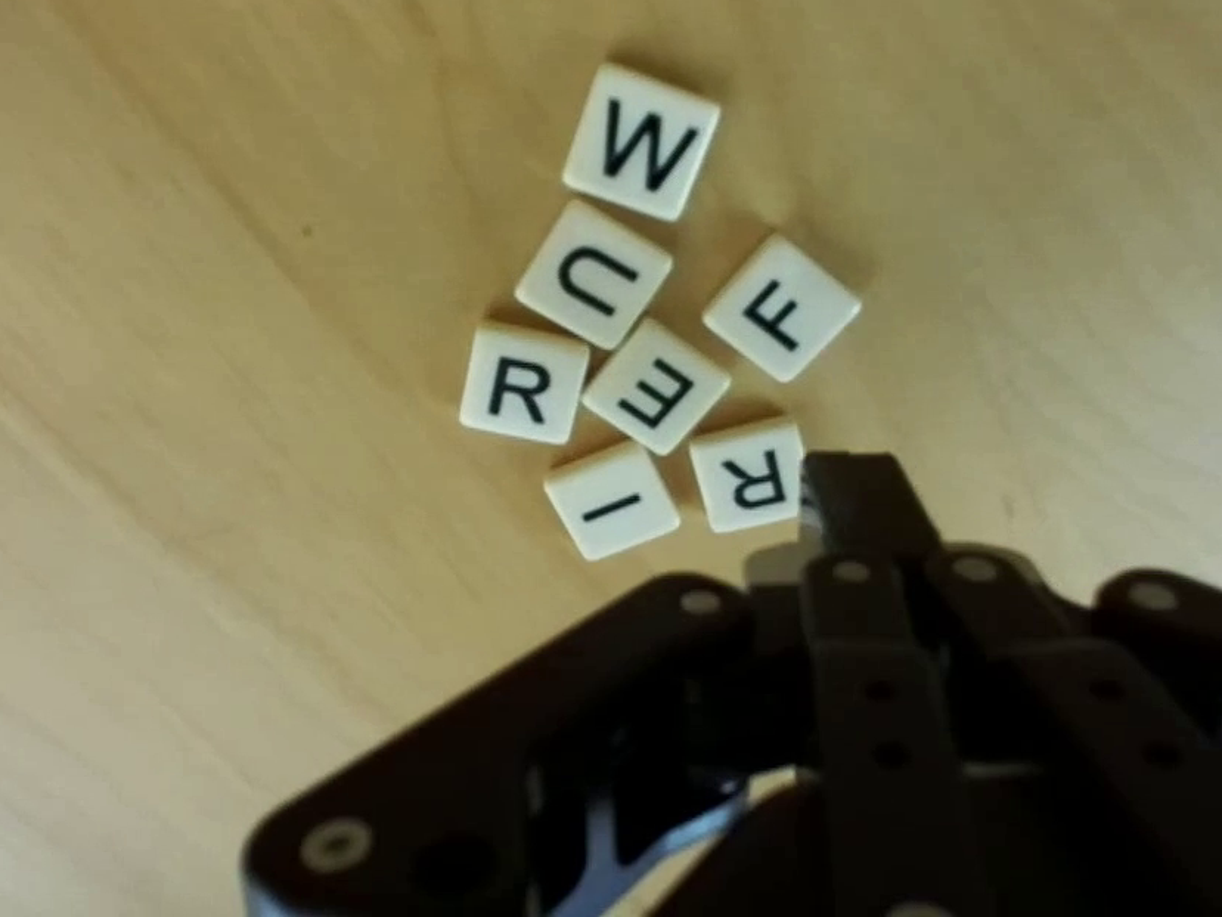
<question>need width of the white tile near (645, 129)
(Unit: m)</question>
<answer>0.019 meters.</answer>
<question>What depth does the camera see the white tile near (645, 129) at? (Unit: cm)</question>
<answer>15.7 centimeters.</answer>
